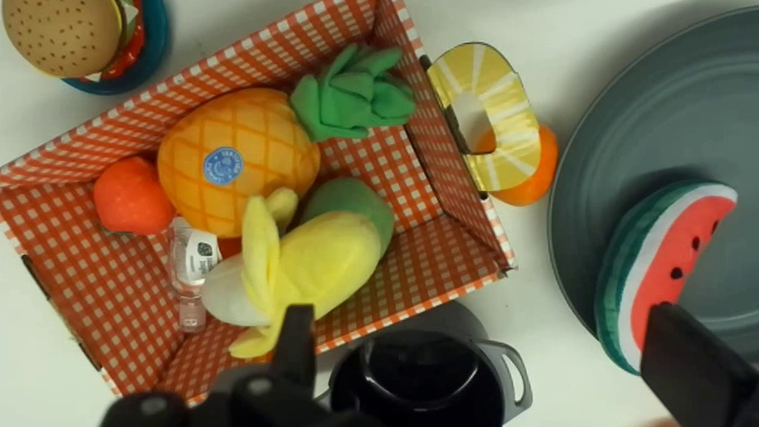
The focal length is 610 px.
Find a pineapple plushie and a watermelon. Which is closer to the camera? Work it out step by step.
Pineapple plushie: pixel (238, 150), depth ≈ 34.9 cm
Watermelon: pixel (665, 229), depth ≈ 38.6 cm
Comparison: 34.9 < 38.6
Closer: pineapple plushie
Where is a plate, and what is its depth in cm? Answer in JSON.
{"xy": [742, 109], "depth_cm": 40.4}
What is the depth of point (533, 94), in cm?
41.2
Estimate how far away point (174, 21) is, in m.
0.413
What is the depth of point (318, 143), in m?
0.424
